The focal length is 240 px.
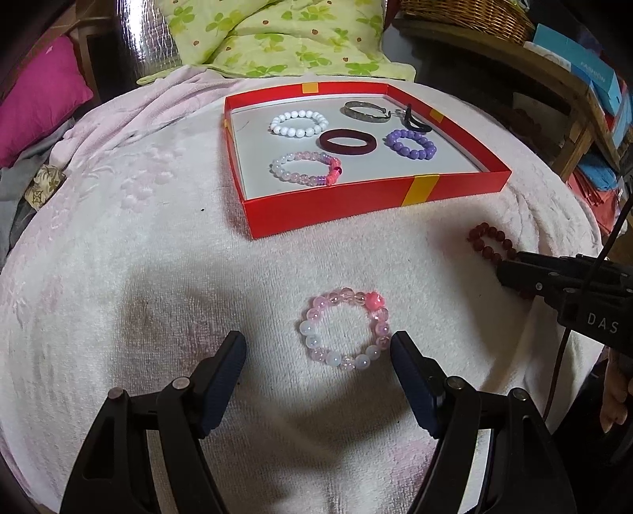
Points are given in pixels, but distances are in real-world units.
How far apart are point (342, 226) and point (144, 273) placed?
0.469 ft

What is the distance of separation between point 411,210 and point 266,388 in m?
0.156

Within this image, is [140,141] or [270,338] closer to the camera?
[270,338]

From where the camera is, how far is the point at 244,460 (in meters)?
0.086

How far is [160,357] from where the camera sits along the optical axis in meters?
0.110

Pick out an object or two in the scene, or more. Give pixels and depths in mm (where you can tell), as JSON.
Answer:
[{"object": "black hair tie", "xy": [414, 122]}, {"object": "box", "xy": [356, 201], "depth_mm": 154}, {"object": "white bead bracelet", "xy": [299, 123]}, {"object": "silver bangle", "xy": [365, 112]}, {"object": "maroon band", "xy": [348, 132]}, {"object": "dark red bracelet", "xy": [491, 233]}]

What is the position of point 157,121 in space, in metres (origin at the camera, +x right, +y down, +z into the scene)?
(-0.307, -0.290, 0.327)

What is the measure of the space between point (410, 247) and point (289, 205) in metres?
0.084

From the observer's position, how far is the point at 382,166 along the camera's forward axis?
0.646 feet

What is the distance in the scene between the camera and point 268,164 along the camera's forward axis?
0.195m

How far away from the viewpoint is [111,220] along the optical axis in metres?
0.168

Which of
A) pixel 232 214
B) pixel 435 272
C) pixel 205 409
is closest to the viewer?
pixel 205 409

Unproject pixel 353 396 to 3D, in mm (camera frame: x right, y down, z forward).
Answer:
(18, 61, 106)

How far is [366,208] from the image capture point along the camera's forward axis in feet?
0.532

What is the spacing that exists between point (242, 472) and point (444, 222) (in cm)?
20.8

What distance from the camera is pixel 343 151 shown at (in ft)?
0.661

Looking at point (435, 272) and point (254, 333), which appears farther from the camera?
point (435, 272)

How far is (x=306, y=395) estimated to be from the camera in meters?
0.106
